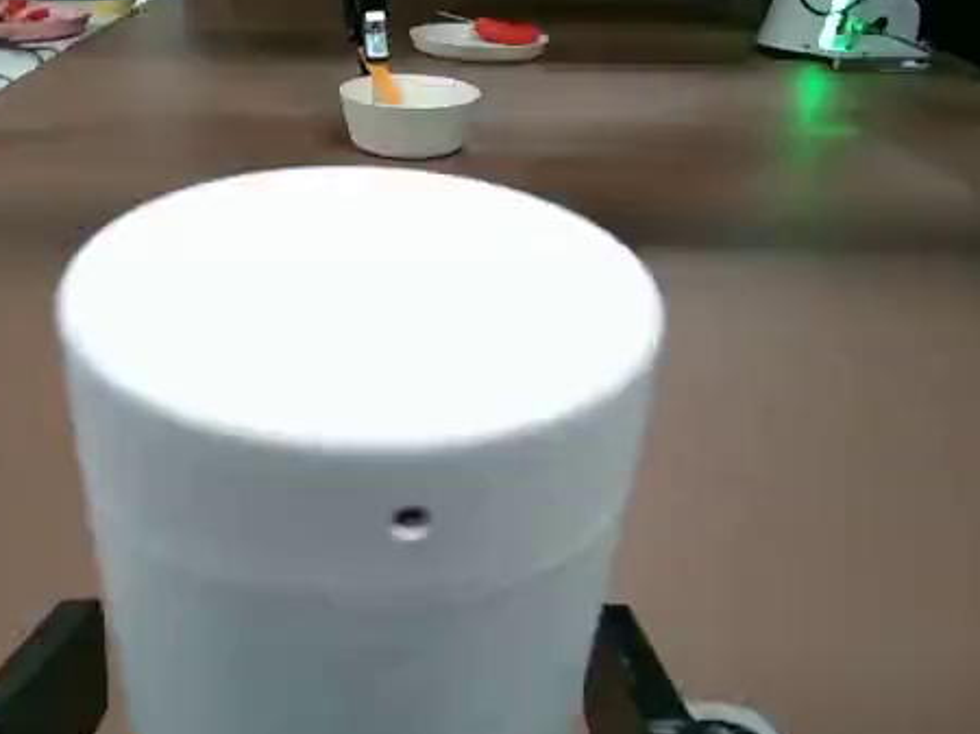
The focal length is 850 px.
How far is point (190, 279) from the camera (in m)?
0.089
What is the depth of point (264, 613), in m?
0.083
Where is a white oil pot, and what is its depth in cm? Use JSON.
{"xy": [362, 508], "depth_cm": 7.4}
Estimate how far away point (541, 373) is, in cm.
7.9
